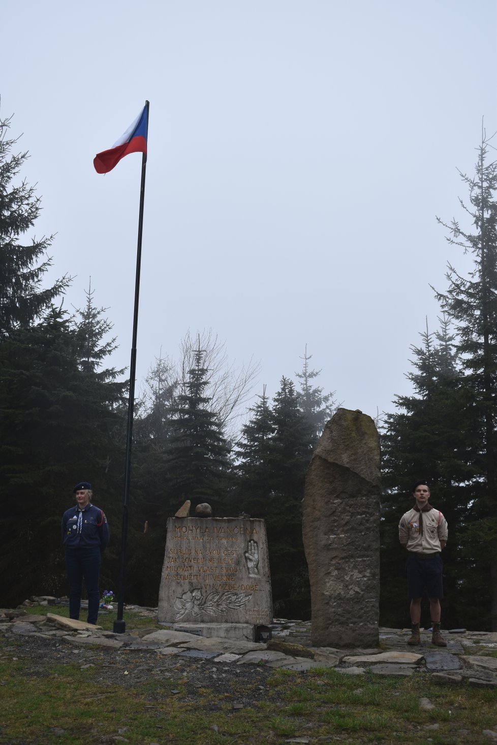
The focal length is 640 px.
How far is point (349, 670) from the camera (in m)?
6.31
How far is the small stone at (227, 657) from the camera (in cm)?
686.7
